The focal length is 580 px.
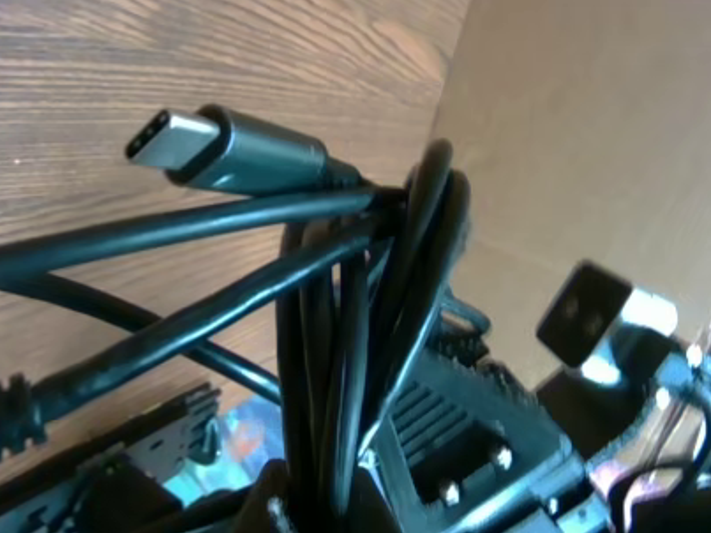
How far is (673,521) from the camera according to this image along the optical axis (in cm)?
23.3

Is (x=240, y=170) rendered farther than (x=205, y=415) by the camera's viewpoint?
No

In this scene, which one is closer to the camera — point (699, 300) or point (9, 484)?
point (9, 484)

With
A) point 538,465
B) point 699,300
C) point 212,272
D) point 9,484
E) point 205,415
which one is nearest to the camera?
point 538,465

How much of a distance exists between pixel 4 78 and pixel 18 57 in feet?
0.042

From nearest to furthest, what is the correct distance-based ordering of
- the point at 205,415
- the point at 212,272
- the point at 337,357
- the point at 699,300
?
the point at 337,357 < the point at 212,272 < the point at 205,415 < the point at 699,300

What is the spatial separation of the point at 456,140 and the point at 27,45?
0.619 metres

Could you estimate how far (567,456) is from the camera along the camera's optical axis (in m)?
0.193

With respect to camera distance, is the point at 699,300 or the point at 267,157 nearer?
the point at 267,157

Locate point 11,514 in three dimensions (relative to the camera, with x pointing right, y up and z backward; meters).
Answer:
(-0.224, -0.162, -0.355)

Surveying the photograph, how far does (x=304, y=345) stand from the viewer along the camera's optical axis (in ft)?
0.293

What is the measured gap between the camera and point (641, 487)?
262 millimetres

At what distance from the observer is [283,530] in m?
0.071

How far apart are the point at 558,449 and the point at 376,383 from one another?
12.6cm

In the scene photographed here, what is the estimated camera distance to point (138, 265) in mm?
411

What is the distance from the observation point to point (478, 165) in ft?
2.656

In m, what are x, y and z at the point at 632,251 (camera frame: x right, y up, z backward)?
(0.351, 0.018, -0.743)

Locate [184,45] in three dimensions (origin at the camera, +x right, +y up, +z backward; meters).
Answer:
(-0.112, 0.144, -0.372)

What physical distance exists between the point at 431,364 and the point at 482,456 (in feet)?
0.125

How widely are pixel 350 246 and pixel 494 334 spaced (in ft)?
2.565

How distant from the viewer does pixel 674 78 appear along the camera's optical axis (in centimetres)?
69.2

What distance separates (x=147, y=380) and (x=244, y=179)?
0.426 metres

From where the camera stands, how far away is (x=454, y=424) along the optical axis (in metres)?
0.194
